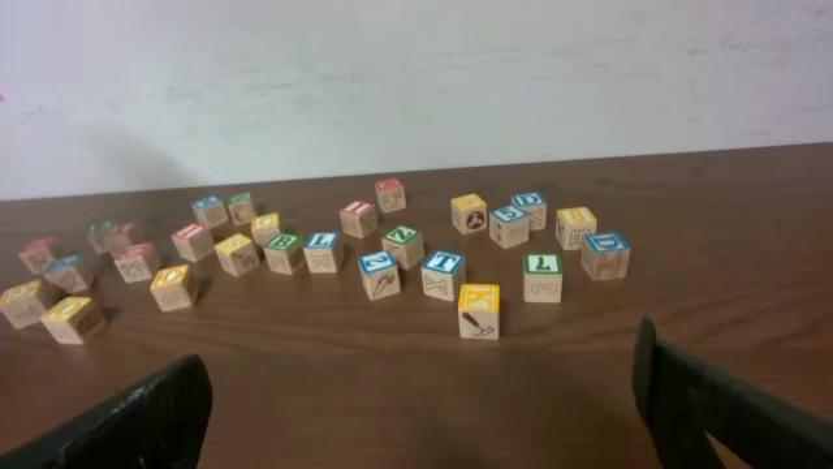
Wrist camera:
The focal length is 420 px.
Which way, and how far, should the hand shift sideways to be centered on the yellow block located at <478, 295>? Roughly is fine.
Maybe 49 mm right.
Which way, and how far, should the hand shift sideways to be centered on the green block located at <542, 262>? Roughly is fine.
Maybe 106 mm right.
Which way, and how far, should the hand shift sideways to be centered on the plain-faced block located at <605, 249>? Roughly is fine.
Maybe 161 mm right.
I'd like the distance from the camera to the green block located at <542, 262>. Roughly is fine.
Roughly 349 mm from the viewpoint.
how far forward must the claw go to be level with the yellow block located at <478, 295>
Roughly is fine.
The yellow block located at <478, 295> is 203 mm ahead.
